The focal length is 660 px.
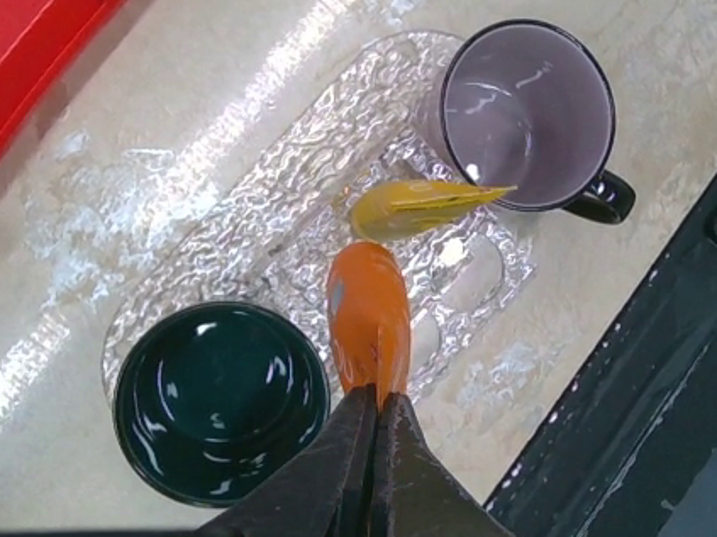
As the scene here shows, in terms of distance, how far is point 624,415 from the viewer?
1.344 ft

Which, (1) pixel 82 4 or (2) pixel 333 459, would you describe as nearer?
(2) pixel 333 459

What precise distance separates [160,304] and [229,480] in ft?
0.358

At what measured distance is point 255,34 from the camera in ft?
1.217

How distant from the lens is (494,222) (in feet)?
1.005

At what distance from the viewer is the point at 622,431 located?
409 millimetres

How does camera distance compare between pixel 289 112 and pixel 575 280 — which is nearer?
pixel 289 112

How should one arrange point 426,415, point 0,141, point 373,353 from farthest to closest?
point 426,415
point 0,141
point 373,353

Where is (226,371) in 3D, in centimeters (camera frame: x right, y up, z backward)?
(-6.9, -5.5, -35.6)

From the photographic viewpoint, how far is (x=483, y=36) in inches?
11.79

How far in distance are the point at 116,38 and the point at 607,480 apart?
0.387 m

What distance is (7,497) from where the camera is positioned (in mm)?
351

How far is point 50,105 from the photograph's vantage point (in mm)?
353

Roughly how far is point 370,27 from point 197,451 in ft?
0.818

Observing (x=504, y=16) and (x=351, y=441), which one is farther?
(x=504, y=16)

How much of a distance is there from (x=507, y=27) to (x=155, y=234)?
0.208m

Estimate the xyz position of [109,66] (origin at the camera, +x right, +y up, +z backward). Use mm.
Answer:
(-129, 105, -358)

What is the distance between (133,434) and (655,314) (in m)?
0.318

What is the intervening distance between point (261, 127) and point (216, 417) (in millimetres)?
159

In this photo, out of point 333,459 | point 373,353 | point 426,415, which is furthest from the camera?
point 426,415

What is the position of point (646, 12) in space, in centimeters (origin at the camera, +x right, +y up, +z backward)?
(18.6, 16.5, -41.4)

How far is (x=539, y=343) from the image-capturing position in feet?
1.325

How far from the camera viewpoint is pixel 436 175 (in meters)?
0.305
